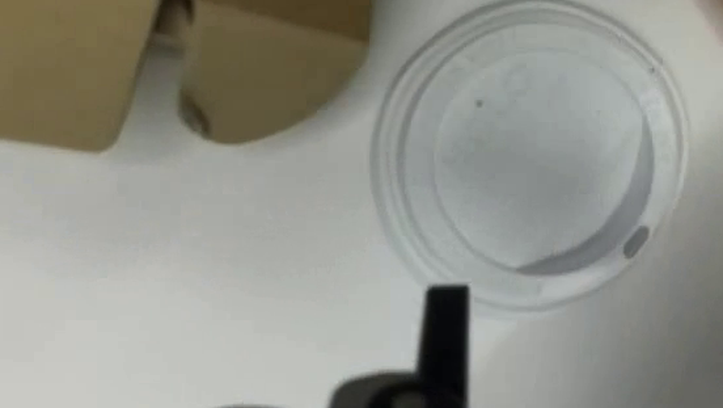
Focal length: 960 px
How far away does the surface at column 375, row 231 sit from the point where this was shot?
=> That's 27.5 centimeters.
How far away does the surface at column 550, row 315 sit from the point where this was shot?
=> That's 27.9 centimeters.
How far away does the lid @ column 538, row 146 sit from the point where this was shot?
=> That's 27.5 centimeters.
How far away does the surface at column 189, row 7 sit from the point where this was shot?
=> That's 21.7 centimeters.
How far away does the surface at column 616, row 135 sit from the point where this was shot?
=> That's 27.6 centimeters.
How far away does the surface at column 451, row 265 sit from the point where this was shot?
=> That's 27.6 centimeters.
